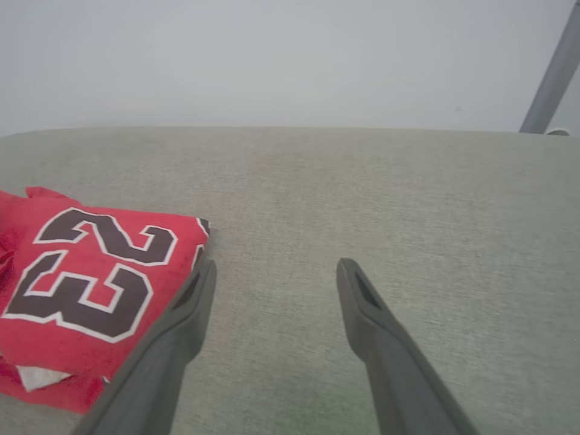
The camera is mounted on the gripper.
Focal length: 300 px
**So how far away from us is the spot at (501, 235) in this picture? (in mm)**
233

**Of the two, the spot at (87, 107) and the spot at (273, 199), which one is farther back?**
spot at (87, 107)

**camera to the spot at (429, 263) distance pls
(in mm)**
219

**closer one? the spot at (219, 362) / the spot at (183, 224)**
spot at (219, 362)

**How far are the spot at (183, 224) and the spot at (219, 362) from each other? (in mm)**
101

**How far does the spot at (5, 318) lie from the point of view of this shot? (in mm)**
145

